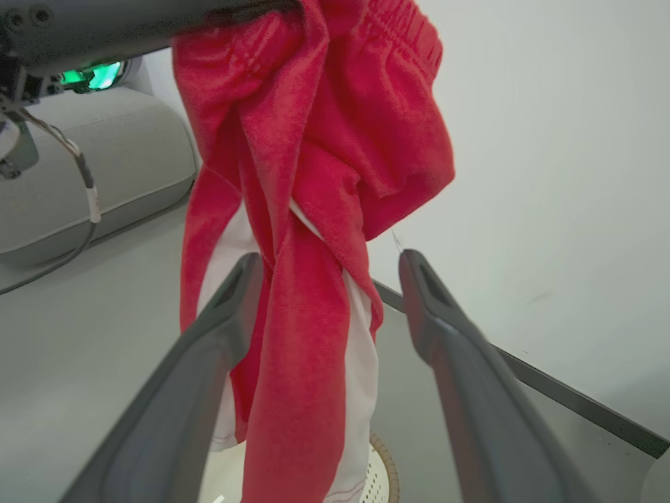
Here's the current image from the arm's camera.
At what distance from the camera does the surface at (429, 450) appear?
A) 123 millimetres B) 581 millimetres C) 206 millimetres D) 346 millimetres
B) 581 millimetres
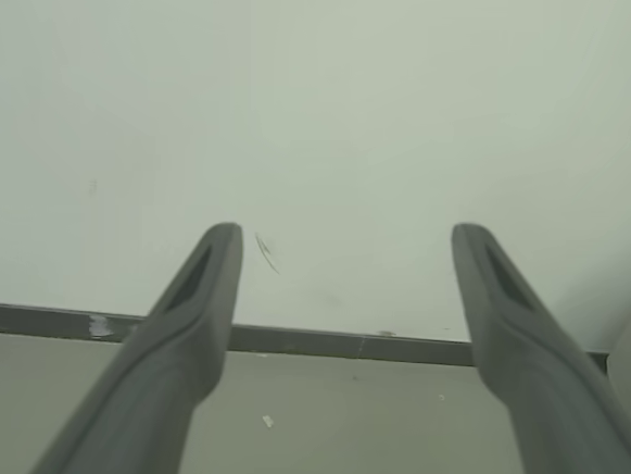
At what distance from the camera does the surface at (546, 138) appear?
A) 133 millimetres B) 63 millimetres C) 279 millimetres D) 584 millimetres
D) 584 millimetres
